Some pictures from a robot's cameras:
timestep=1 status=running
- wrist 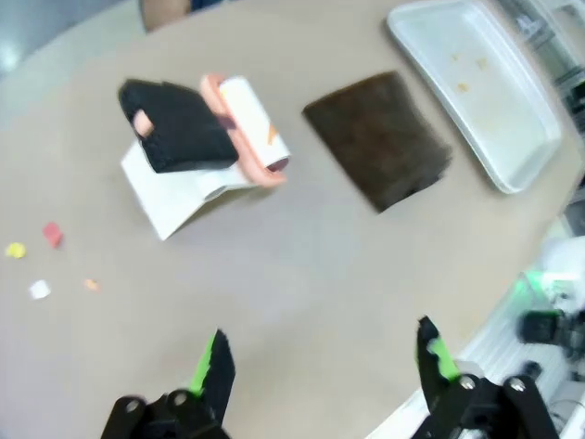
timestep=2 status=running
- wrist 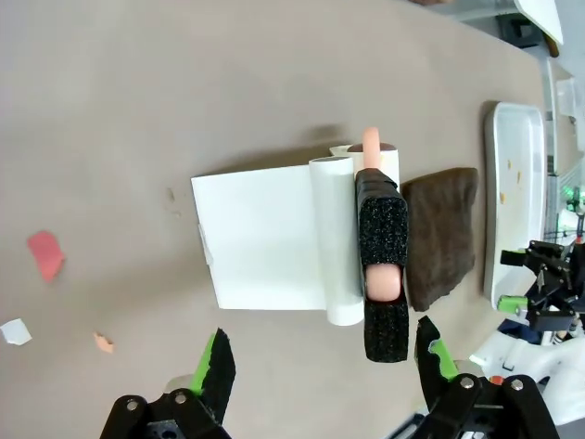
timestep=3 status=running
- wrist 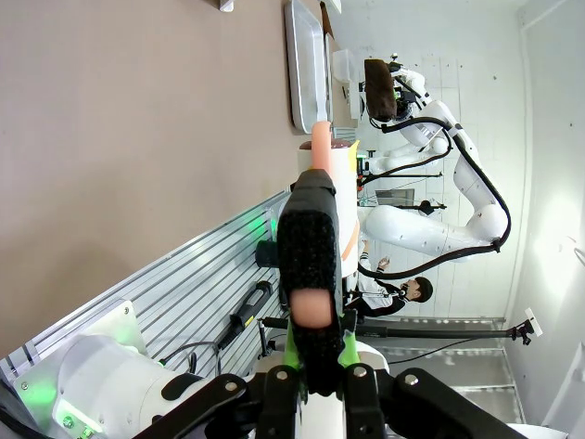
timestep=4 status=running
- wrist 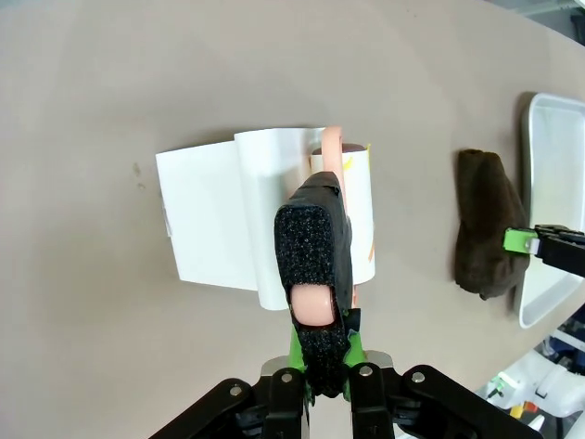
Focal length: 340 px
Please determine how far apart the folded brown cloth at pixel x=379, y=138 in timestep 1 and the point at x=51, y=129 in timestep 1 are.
I get 41.9 centimetres.

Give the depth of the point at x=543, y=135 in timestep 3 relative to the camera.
Roughly 298.1 centimetres.

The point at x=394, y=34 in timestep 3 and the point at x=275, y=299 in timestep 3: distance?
Straight line: 375.7 centimetres.

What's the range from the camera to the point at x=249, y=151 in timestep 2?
Its depth is about 24.9 centimetres.

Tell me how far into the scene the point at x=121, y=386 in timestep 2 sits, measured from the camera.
Close to 21.4 centimetres.

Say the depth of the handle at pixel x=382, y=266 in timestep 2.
The depth is 13.7 centimetres.

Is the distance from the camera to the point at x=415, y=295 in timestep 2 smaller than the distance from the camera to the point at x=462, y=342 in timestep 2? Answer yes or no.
yes

